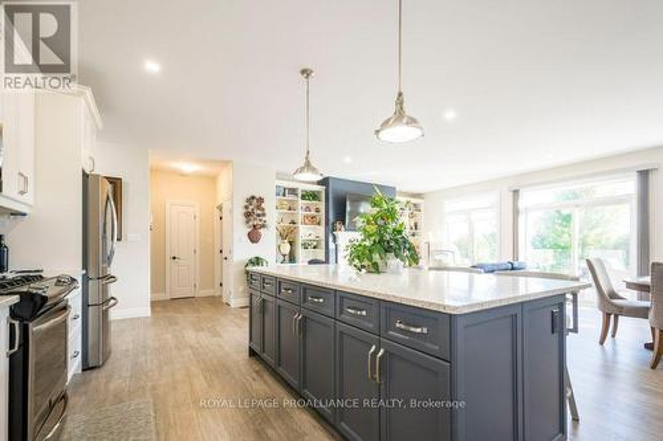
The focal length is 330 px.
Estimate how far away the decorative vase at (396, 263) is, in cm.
247.3
